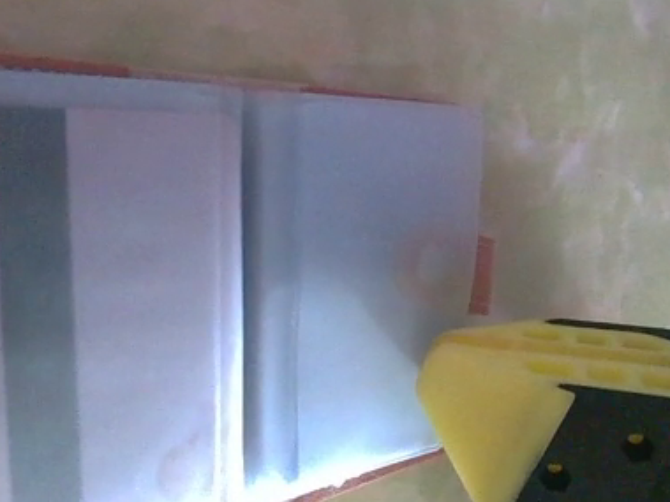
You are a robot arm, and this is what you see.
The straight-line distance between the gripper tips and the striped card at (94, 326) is 5 centimeters.
